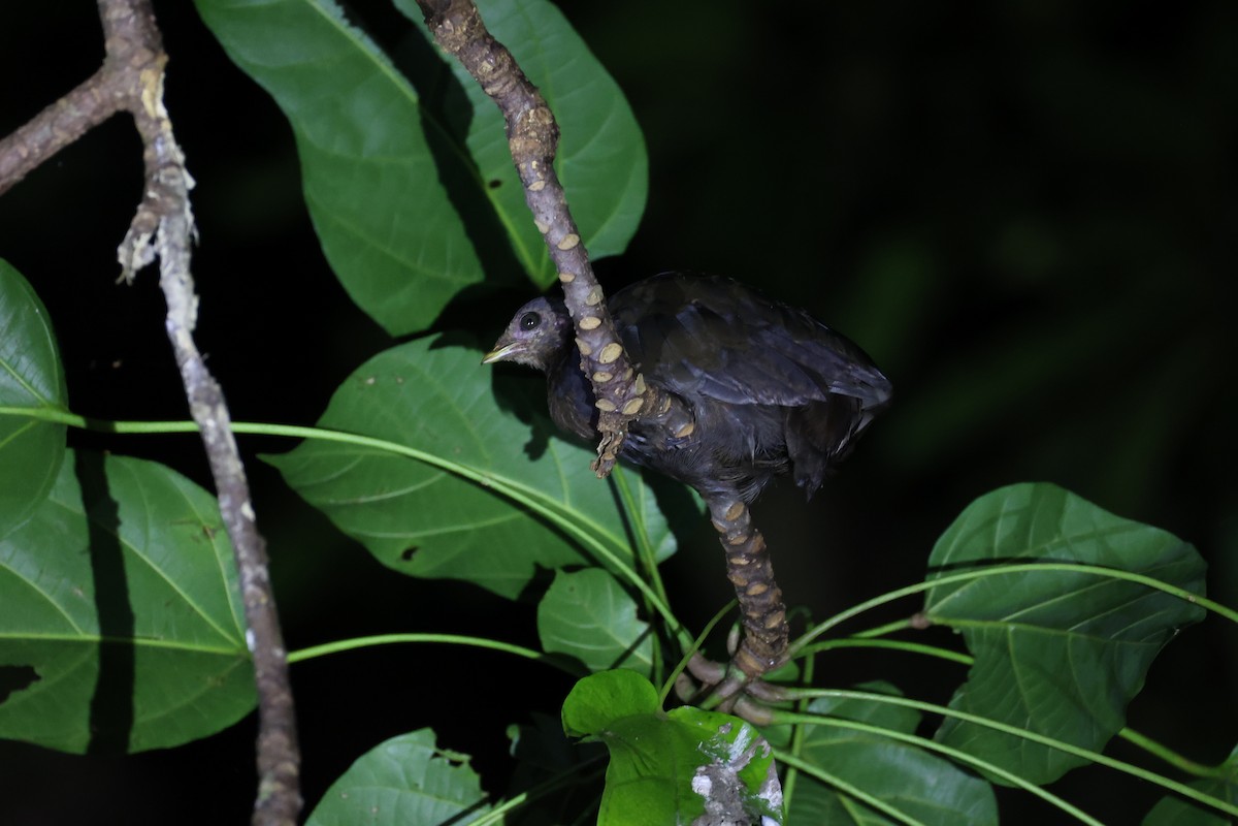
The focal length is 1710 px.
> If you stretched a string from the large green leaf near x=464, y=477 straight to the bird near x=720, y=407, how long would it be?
approximately 25.5 centimeters
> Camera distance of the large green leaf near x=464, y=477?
approximately 127.0 centimeters
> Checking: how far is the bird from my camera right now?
approximately 109.6 centimeters
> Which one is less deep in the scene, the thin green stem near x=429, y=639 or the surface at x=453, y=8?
the surface at x=453, y=8
